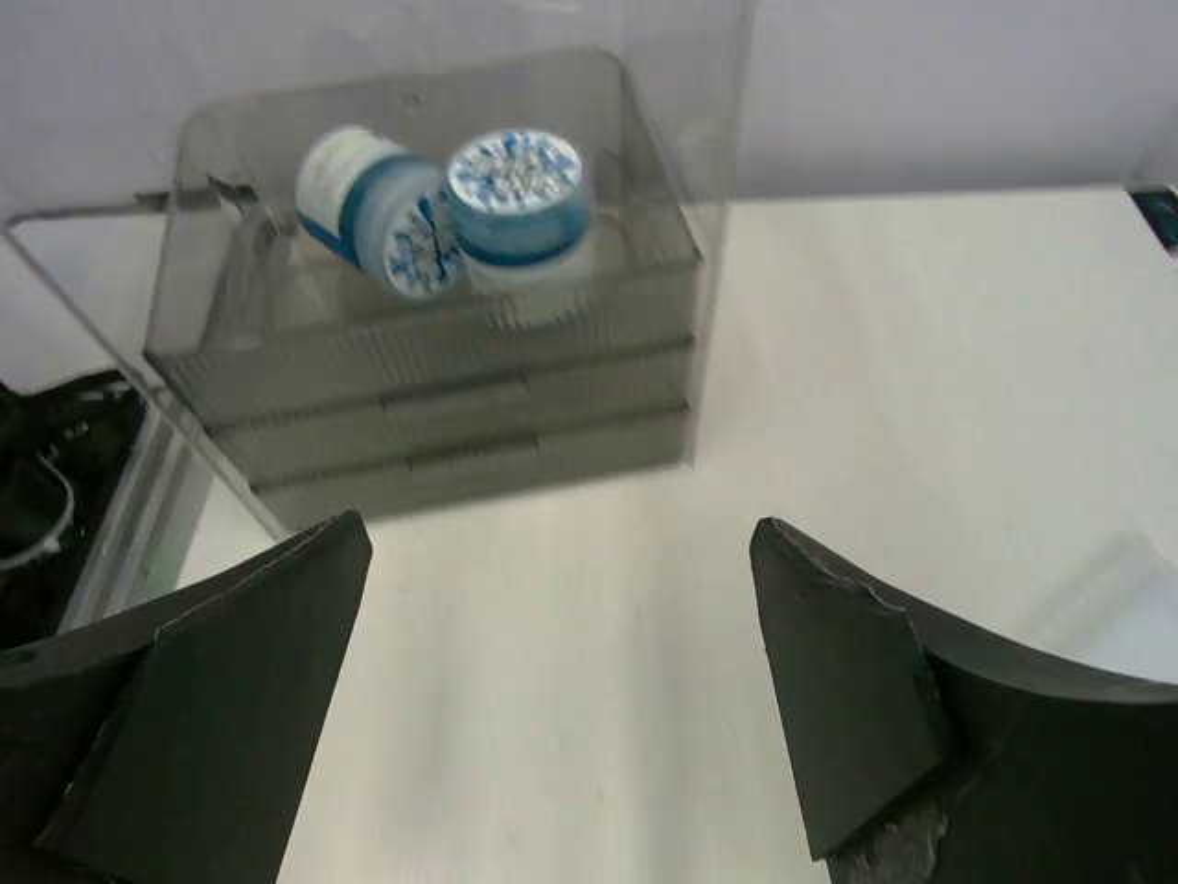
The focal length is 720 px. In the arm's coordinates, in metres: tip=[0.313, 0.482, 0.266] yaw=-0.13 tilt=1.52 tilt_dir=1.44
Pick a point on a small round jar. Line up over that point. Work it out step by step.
Small round jar: pixel (374, 201)
Where the gripper would land: (587, 784)
Error right in the image ≈ -0.101 m
Error up in the image ≈ 0.225 m
Image right, in the arm's axes = (cos(yaw), sin(yaw)) = (cos(-0.13), sin(-0.13)) = (0.992, -0.130)
Image up, in the arm's axes = (-sin(yaw), cos(yaw)) = (0.130, 0.992)
Move = error right × image right + error up × image up = -0.101 × (0.992, -0.130) + 0.225 × (0.130, 0.992) = (-0.071, 0.236) m
Target = tip + move = (0.313, 0.482) + (-0.071, 0.236) = (0.242, 0.718) m
Length of the move = √((-0.071)² + 0.236²) = 0.246 m
Lined up already (within 0.02 m)? 0.246 ≥ 0.02, so no
